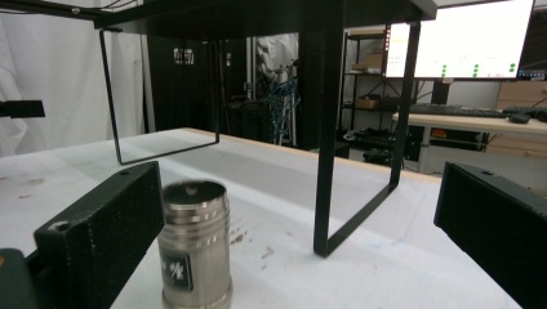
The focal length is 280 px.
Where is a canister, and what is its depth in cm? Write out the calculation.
Location: (195, 246)
Edges: (159, 246), (229, 243)
Span in the image = √((229 - 159)² + (246 - 243)²) = 70 px
True span ≈ 3.7 cm
Depth = focal length × true span / span in the image = 280 × 3.7 / 70 = 14.8 cm
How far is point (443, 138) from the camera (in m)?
2.063
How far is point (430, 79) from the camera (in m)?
1.469
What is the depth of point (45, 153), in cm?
50.7
